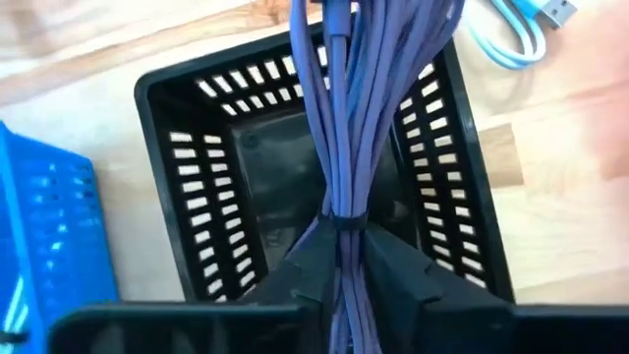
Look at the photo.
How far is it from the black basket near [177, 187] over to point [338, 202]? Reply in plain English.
Roughly 6.5 cm.
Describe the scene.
A gripper holds a bundle of purple-blue cables above a black plastic basket with slotted sides. A blue basket is at the left, and a light-blue USB cable lies at the upper right. Everything rests on a light wooden surface.
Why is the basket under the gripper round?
It isn't round; the basket under the gripper is rectangular.
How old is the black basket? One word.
Unknown
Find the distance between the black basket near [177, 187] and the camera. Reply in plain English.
It's roughly 11.8 cm from the lens.
